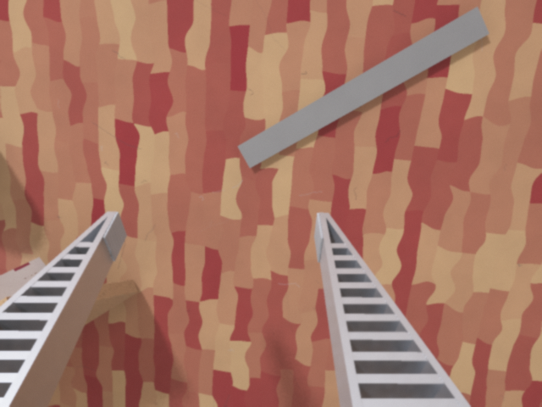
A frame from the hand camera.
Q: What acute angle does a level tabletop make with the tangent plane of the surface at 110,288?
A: about 90°
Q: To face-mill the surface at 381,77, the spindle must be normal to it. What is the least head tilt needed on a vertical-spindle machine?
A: about 0°
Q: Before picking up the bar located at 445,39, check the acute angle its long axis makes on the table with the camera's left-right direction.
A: about 29°
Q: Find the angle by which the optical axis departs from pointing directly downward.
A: about 15°
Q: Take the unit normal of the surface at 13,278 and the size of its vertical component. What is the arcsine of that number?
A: about 0°
